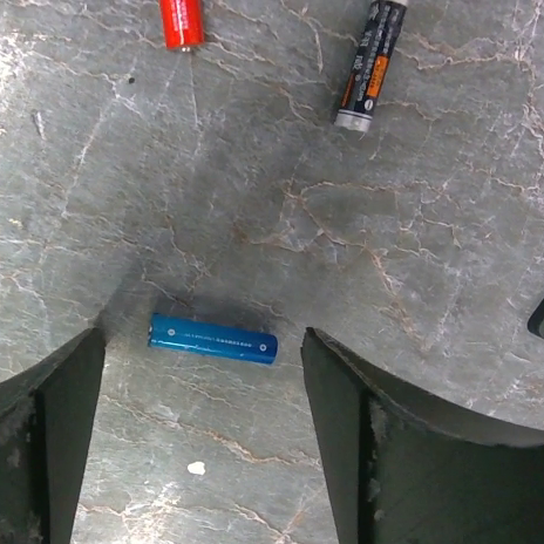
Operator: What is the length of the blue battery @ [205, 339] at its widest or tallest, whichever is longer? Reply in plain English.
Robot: 43 mm.
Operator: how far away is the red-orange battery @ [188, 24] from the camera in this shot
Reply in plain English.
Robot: Maybe 115 mm.
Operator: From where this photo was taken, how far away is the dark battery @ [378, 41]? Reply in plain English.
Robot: Approximately 122 mm.
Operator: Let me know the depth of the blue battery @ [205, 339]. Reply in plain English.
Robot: Looks like 149 mm.
